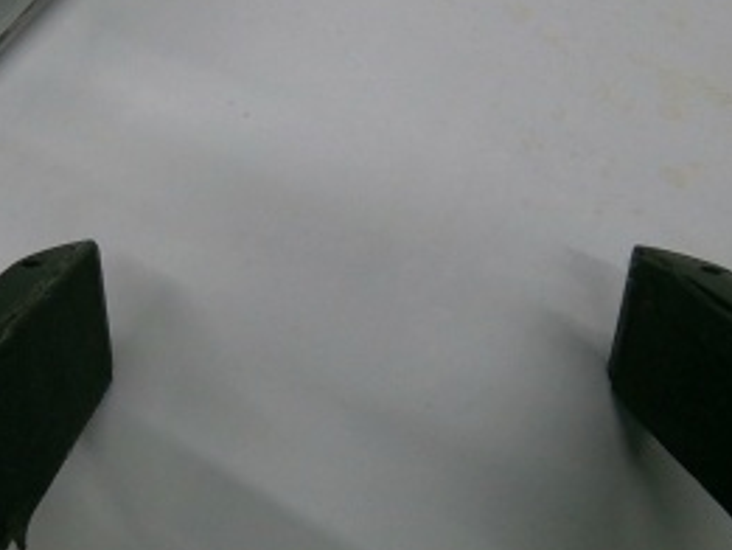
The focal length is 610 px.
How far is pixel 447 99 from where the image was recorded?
0.160m

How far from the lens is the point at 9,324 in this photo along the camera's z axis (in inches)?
2.86

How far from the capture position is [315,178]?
0.492 feet

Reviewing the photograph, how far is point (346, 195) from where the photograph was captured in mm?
149

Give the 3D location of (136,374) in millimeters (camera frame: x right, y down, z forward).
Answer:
(-51, 22, 131)

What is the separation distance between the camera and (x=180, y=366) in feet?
0.436

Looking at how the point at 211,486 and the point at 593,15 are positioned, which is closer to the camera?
the point at 211,486

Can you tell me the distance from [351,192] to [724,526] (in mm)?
100

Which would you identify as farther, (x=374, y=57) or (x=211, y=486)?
(x=374, y=57)

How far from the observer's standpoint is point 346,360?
0.137m

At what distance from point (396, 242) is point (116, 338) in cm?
6.9

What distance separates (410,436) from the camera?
0.435 feet

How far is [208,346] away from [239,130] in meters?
0.056

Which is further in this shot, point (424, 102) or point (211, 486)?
point (424, 102)

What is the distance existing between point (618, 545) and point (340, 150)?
106 mm

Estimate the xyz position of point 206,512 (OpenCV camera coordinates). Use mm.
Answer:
(-33, 49, 124)

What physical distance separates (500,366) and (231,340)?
0.198 feet

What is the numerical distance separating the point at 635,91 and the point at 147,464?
0.499 ft

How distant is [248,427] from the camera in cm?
13.0

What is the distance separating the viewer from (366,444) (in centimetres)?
13.1

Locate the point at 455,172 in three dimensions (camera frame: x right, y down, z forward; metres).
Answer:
(0.022, -0.026, 0.154)

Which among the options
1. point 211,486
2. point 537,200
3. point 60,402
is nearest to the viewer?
point 60,402

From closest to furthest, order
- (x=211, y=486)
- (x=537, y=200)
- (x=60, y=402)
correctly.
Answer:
(x=60, y=402), (x=211, y=486), (x=537, y=200)
